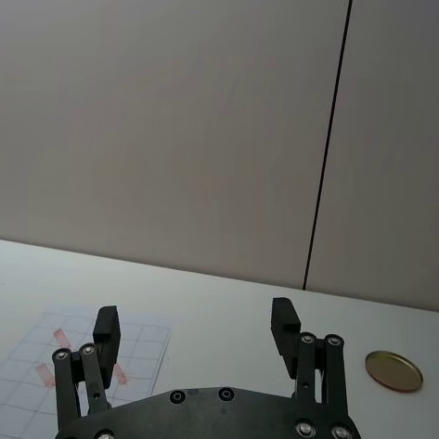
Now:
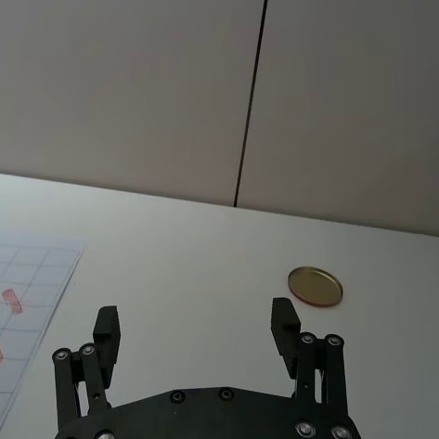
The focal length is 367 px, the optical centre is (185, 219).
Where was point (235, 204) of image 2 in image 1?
[304, 287]
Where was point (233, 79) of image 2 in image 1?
[303, 180]
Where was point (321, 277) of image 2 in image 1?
[399, 362]
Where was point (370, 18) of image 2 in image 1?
[424, 131]
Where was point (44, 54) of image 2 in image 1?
[142, 161]
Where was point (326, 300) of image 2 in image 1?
[405, 385]
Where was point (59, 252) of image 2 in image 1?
[152, 329]
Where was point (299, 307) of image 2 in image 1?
[379, 391]
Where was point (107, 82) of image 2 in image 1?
[193, 182]
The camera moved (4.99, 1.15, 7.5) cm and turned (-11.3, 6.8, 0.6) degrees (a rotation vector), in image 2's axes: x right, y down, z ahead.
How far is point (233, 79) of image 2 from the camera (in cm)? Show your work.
Same point in image 1: (303, 180)
Lens distortion: small
With the camera's turn undone = (303, 180) rotated by (11.3, -6.8, -0.6) degrees = (259, 106)
Shift in y = 106 − 79 = 27 px
Pixels from centre = 106 − 219 = -113 px
Depth = (focal length × move down − pixels from centre × move ahead) ÷ shift = (367 × 1.15 − (-113) × 7.5) ÷ 27 = (422.05 − (-847.5)) ÷ 27 = 1269.55 ÷ 27 = 47.0 cm
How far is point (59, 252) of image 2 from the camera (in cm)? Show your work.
Same point in image 1: (152, 329)
Lens distortion: small
With the camera's turn undone = (152, 329) rotated by (11.3, -6.8, -0.6) degrees = (110, 255)
Shift in x = 110 − 59 = 51 px
Pixels from centre = 110 − 185 = -75 px
Depth = (focal length × move right − pixels from centre × move ahead) ÷ shift = (367 × 4.99 − (-75) × 7.5) ÷ 51 = (1831.33 − (-562.5)) ÷ 51 = 2393.83 ÷ 51 = 46.9 cm
